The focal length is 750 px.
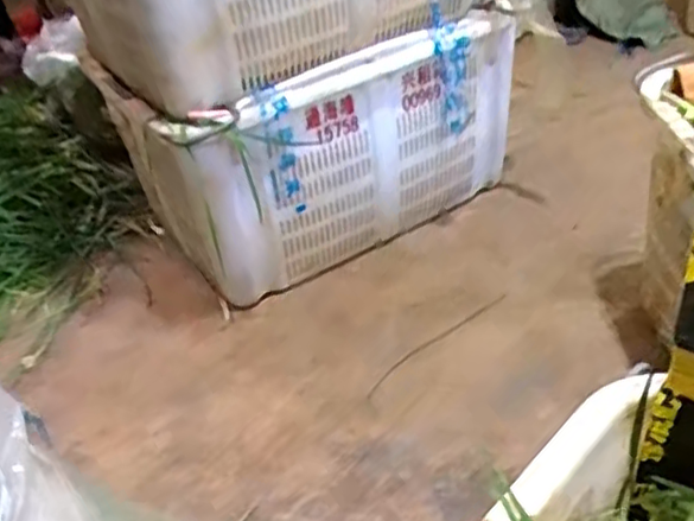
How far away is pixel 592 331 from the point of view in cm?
114.2

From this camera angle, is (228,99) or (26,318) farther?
(26,318)

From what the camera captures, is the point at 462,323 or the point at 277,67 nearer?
the point at 277,67

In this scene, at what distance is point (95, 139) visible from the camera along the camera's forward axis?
5.747ft

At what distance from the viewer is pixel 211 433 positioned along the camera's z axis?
3.459 feet

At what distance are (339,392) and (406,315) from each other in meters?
0.19

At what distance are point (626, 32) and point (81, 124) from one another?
4.833 feet

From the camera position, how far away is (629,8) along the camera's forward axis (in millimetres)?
2117

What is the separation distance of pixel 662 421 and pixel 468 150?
0.90 meters

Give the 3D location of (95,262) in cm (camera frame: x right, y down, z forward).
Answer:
(-47.1, 0.4, 140.5)

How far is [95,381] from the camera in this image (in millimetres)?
1180

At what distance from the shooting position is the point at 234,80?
3.534 feet

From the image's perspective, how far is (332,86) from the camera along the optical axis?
113.0cm

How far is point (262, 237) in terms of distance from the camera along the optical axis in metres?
1.20

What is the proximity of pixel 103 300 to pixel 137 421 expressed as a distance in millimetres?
333

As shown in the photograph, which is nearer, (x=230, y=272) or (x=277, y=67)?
(x=277, y=67)

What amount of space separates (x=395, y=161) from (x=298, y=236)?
211 millimetres

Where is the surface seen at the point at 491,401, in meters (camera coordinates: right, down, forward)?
(0.201, 0.196, 1.042)

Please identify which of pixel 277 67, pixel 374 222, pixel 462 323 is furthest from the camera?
pixel 374 222

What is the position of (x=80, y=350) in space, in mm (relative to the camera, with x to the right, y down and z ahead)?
(-436, 147, 1226)

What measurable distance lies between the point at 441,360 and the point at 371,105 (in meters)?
0.42

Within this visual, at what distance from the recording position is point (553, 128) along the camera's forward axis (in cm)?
168.9

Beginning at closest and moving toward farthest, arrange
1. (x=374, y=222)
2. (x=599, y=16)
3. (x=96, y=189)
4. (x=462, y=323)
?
(x=462, y=323)
(x=374, y=222)
(x=96, y=189)
(x=599, y=16)
